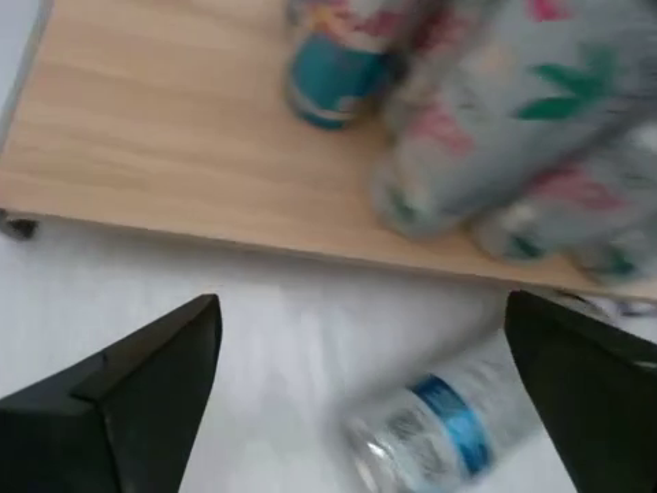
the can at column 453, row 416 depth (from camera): 20.8 centimeters.
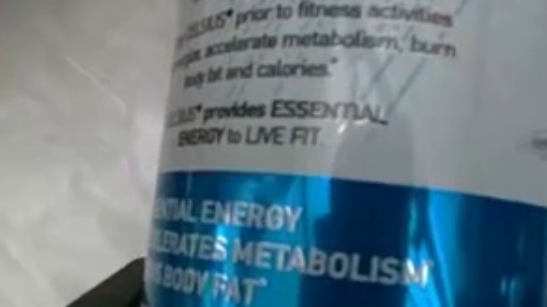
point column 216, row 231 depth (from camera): 6.7 centimeters.
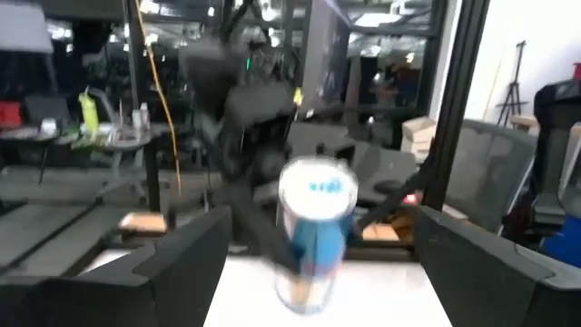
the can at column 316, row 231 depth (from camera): 17.8 centimeters.
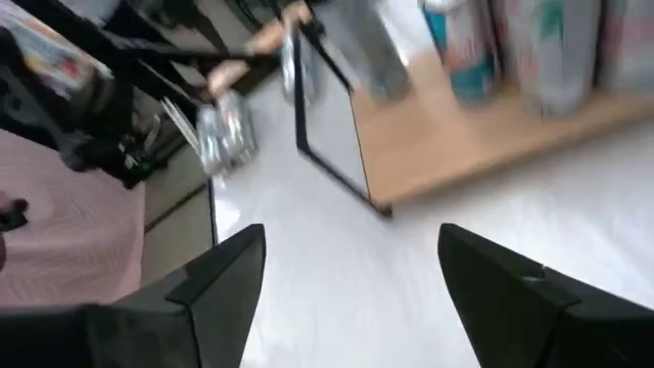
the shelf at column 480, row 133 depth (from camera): 34.9 centimeters.
